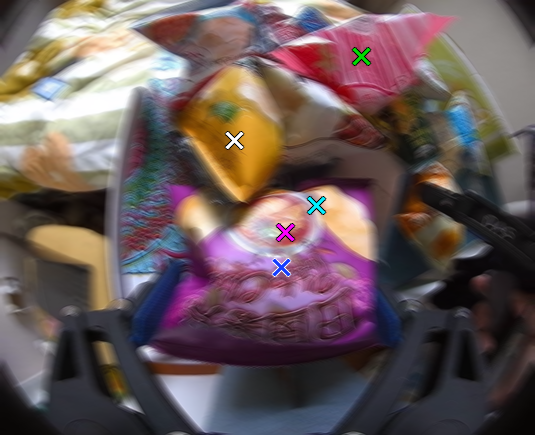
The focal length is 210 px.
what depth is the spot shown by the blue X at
7.8 centimeters
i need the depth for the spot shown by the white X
8.5 centimeters
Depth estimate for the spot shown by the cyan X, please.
8.8 centimeters
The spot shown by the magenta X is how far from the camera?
8.3 centimeters
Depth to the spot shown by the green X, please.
9.6 centimeters
